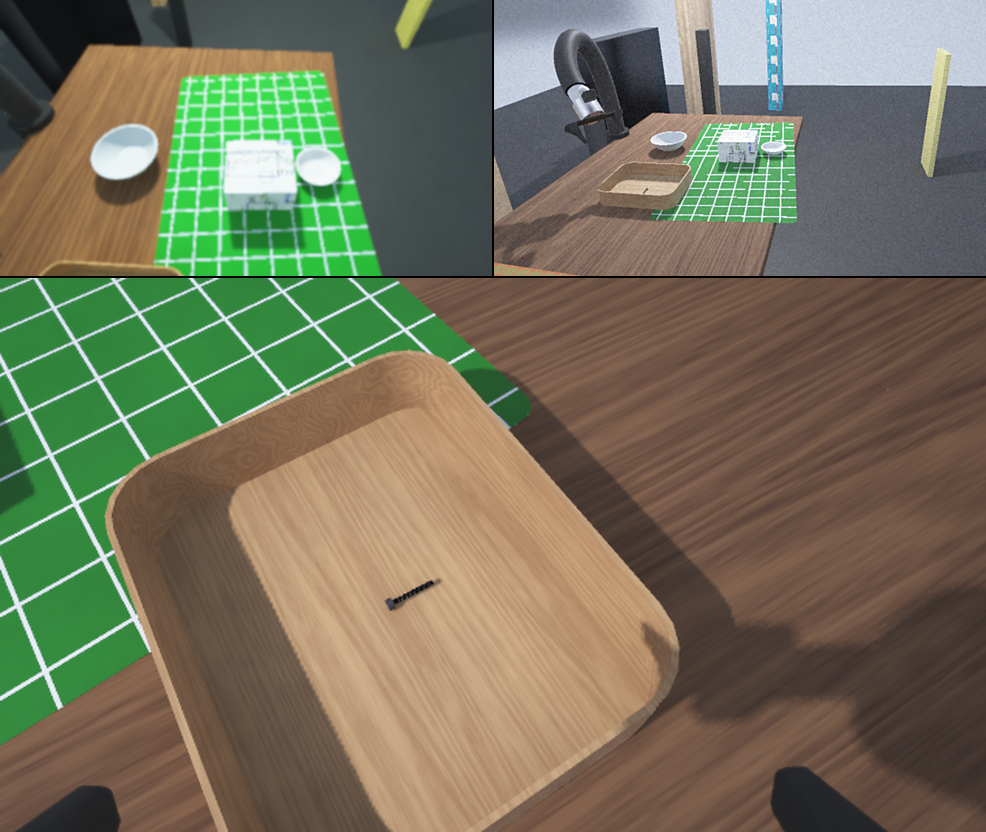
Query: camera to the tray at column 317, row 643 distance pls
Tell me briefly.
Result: Roughly 26.5 cm from the viewpoint.
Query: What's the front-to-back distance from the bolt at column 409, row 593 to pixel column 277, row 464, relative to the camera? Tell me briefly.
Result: By about 4.2 cm.
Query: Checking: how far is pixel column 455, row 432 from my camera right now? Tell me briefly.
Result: About 32.3 cm from the camera.
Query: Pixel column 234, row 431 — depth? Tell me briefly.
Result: Looks like 28.2 cm.
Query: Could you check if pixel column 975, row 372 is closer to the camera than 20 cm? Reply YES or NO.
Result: NO.
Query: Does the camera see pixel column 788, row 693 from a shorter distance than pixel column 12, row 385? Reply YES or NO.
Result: YES.
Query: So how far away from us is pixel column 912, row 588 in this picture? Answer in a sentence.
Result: It's roughly 27.4 cm from the lens.
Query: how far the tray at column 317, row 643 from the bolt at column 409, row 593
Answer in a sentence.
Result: I get 4.6 cm.
